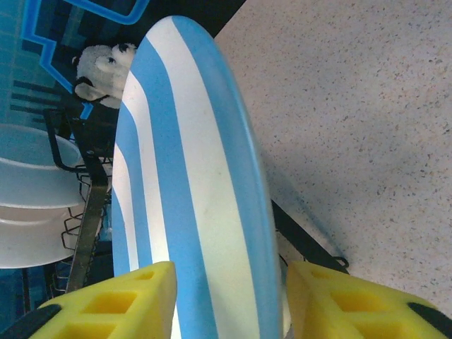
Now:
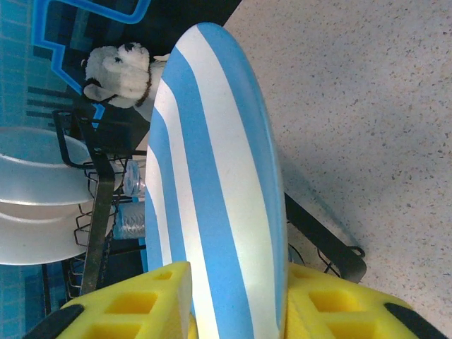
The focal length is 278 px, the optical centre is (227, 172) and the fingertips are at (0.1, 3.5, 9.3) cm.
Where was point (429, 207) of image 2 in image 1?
[410, 222]
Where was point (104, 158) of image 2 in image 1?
[96, 161]
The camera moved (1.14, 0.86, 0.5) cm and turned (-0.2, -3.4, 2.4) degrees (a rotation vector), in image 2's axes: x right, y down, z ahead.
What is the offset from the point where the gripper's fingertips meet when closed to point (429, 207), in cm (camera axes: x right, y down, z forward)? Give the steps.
Match in image 1: (410, 222)
Lens distortion: small
Corrected for the turn = (410, 222) rotated by (0.2, 3.4, -2.4) degrees = (437, 215)
Disparity in x = 437 - 429 = 8 px, too small to triangulate
Estimated depth ~ 26.4 cm
Right of the camera ~ 19.5 cm
Down from the camera ~ 3.4 cm
From the fingertips = (right, down, depth) - fingertips = (19.5, 3.4, 26.4) - (0.1, 3.5, 9.3) = (19.4, -0.1, 17.1) cm
If I closed now, would that point be between the fingertips? no
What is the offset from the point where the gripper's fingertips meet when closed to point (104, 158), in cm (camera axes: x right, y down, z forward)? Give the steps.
Match in image 1: (96, 161)
Lens distortion: small, but the point shifts too little to triangulate reliably
Estimated depth ~ 31.1 cm
Right of the camera = (x - centre x) * depth / focal length = (104 - 227) * 31.1 / 278 = -13.8 cm
Down from the camera = (y - centre y) * depth / focal length = (158 - 172) * 31.1 / 278 = -1.6 cm
From the fingertips = (right, down, depth) - fingertips = (-13.8, -1.6, 31.1) - (0.1, 3.5, 9.3) = (-13.9, -5.1, 21.8) cm
If I closed now, would that point be between the fingertips? no
